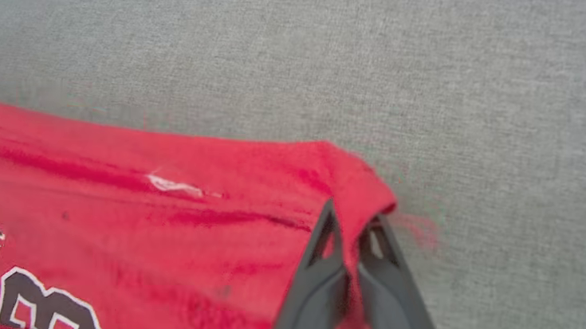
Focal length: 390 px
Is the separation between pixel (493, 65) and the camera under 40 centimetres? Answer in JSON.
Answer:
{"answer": true}
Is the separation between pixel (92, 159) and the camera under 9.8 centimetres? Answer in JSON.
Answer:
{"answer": false}
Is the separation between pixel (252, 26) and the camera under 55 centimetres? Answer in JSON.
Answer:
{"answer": true}
